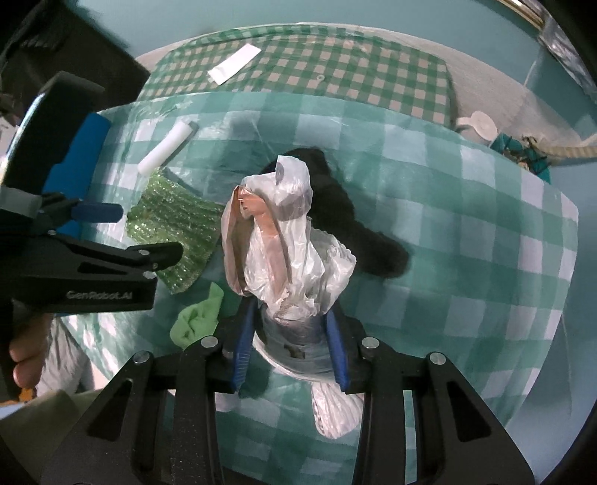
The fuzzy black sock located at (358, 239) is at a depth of 13.3 cm.
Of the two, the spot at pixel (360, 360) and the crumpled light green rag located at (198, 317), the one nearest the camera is the spot at pixel (360, 360).
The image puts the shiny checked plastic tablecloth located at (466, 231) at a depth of 13.4 cm.
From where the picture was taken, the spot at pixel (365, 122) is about 15.8 cm away.
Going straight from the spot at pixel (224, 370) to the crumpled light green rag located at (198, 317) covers 10.8 cm.
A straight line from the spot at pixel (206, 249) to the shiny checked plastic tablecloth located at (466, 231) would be 20.3 cm long.
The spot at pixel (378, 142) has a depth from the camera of 15.5 cm.
